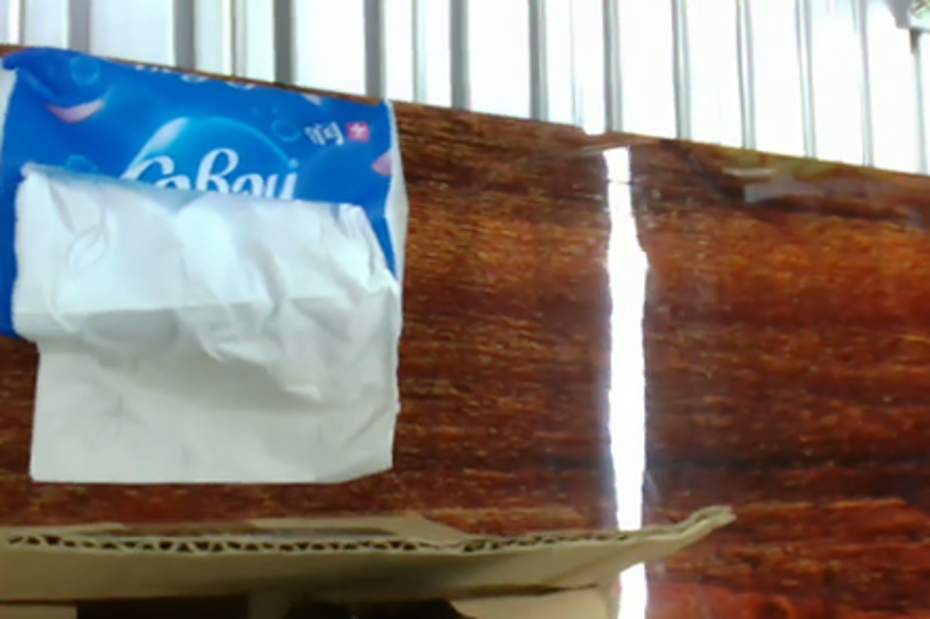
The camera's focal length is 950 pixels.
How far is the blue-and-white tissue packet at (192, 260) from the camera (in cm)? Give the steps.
Actual size ≈ 15.1 cm
Edges: (183, 482), (201, 75)
Size in the image = √((201 - 183)² + (482 - 75)²) = 407 px
Depth = focal length × actual size / size in the image = 950 × 15.1 / 407 = 35.2 cm
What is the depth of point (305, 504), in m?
0.384
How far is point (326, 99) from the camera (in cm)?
36.5
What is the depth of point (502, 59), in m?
0.431
